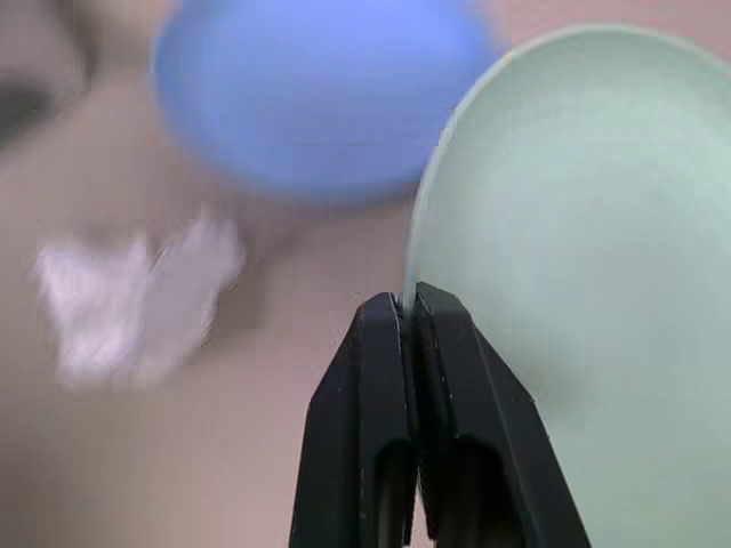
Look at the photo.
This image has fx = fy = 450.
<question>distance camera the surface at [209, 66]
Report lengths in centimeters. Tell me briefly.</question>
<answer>Measured from the camera, the surface at [209, 66] is 26.7 cm away.</answer>
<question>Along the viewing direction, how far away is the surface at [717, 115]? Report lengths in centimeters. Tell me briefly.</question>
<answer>The surface at [717, 115] lies at roughly 15.0 cm from the camera.</answer>
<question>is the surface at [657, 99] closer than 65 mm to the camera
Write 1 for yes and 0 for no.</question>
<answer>0</answer>
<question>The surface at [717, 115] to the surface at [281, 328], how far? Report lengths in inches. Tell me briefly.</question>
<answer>As the crow flies, the surface at [717, 115] to the surface at [281, 328] is 7.4 in.</answer>
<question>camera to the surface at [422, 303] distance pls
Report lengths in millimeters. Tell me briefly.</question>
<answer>The camera is separated from the surface at [422, 303] by 85 mm.</answer>
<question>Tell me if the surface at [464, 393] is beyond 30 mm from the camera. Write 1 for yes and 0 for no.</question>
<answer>1</answer>
